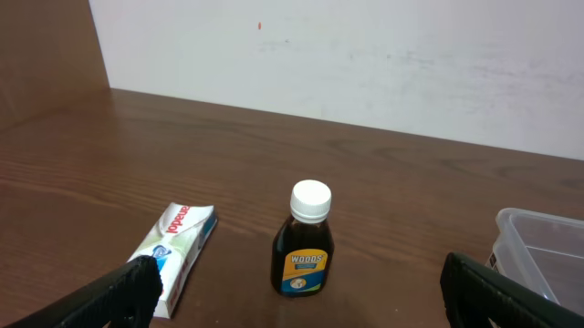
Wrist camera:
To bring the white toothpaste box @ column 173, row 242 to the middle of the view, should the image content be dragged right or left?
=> right
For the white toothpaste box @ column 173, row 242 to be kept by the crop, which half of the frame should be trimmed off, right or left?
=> right
